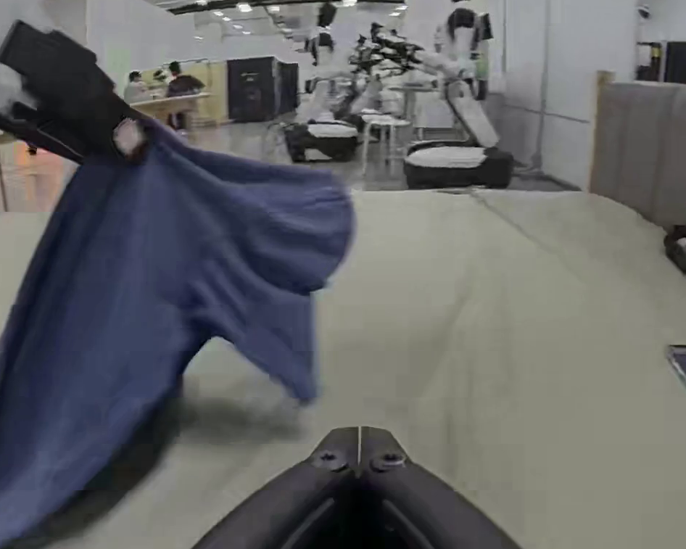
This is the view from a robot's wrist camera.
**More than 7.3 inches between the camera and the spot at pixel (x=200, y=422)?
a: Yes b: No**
a

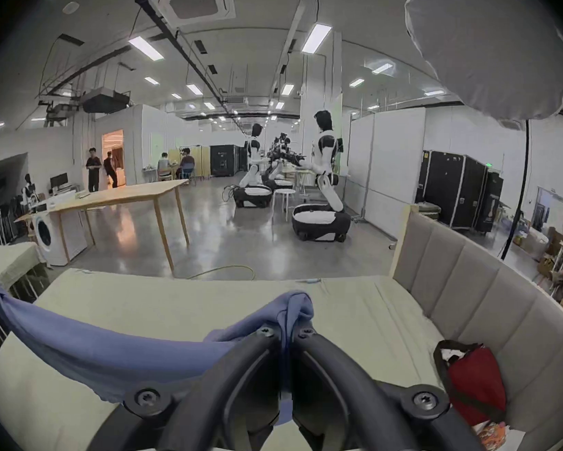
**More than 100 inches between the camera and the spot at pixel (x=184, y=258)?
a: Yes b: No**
b

